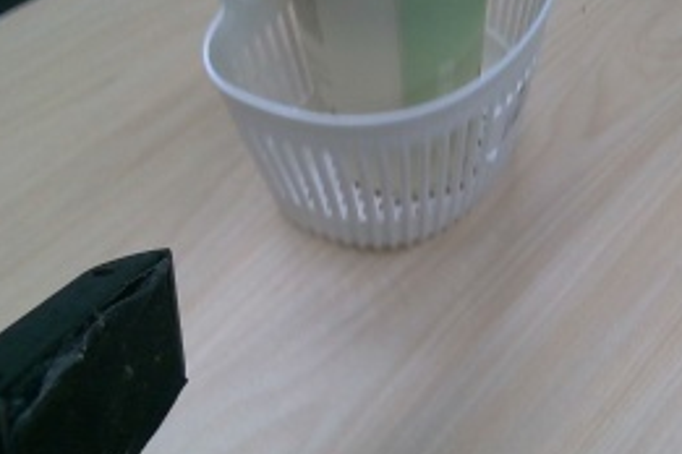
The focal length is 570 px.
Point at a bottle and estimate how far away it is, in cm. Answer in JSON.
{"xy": [401, 6], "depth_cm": 20.5}
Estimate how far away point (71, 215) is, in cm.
29.8
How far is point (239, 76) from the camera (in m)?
0.24
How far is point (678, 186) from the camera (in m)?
0.29
